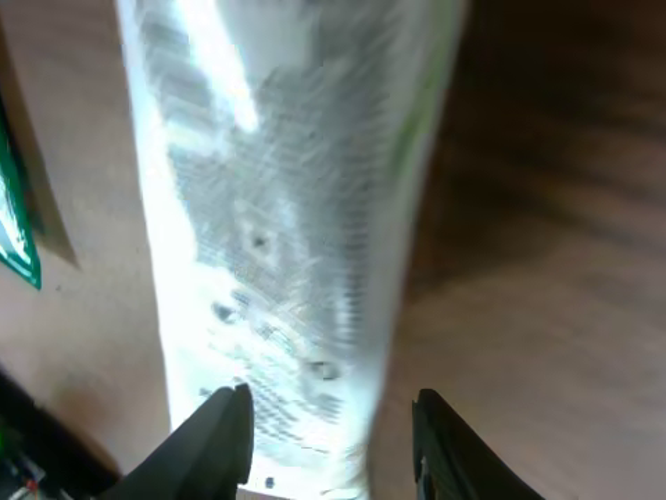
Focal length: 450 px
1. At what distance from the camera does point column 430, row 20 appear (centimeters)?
7.9
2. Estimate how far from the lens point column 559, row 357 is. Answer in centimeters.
9.9
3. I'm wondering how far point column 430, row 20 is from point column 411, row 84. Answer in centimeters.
1.1
